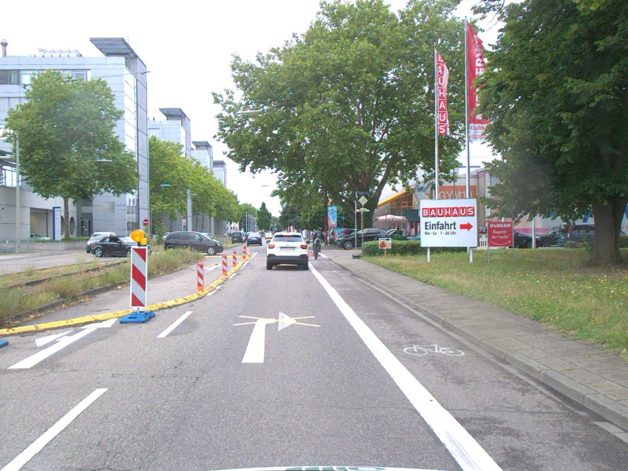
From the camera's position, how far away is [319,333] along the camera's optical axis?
9.78 meters

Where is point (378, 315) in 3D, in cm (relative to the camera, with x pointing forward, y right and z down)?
(1195, 121, 144)

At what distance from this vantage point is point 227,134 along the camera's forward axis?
181 feet

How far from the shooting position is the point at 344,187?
190ft

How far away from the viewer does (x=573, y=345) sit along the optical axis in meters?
8.19

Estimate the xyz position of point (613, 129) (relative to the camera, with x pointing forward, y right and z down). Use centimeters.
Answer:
(2227, 1044, -353)

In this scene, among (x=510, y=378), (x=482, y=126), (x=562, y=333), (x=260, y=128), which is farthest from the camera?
(x=260, y=128)

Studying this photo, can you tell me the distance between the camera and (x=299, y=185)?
197 feet

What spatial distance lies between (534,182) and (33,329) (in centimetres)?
1686

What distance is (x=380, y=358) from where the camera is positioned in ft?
25.8

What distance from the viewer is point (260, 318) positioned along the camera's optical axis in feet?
37.3

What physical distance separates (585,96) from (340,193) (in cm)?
3606

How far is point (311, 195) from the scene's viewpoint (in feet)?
193

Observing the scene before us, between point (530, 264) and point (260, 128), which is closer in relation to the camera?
point (530, 264)

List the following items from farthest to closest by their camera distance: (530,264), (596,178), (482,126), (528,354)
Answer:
(482,126)
(530,264)
(596,178)
(528,354)

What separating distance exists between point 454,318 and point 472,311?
2.77 feet

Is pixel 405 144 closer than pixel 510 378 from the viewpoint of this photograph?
No

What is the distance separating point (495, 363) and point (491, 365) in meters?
0.11

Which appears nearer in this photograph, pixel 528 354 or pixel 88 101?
pixel 528 354

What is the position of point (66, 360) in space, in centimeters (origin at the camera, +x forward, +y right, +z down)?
(787, -310, 149)

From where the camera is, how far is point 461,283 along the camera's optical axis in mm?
15254

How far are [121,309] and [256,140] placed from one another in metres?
40.4

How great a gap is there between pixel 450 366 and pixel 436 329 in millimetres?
3052
